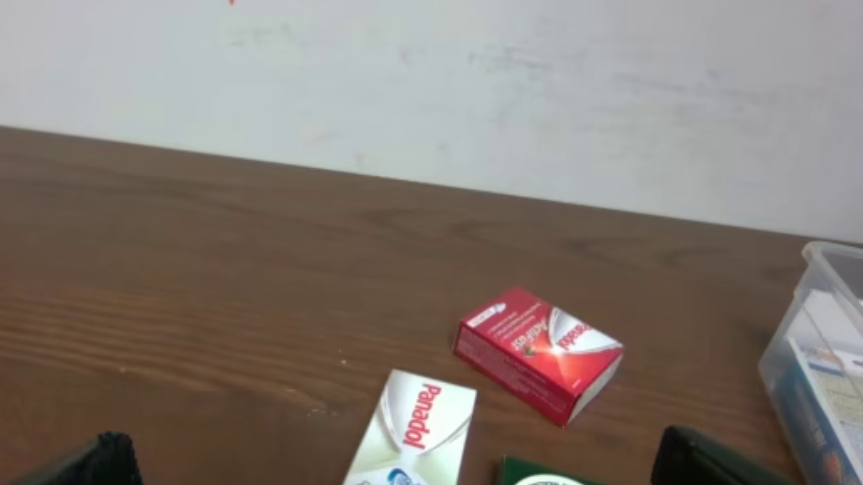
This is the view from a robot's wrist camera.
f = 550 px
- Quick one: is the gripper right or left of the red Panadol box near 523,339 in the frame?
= left
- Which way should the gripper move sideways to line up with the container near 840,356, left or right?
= right
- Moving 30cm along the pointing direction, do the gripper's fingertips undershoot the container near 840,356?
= no
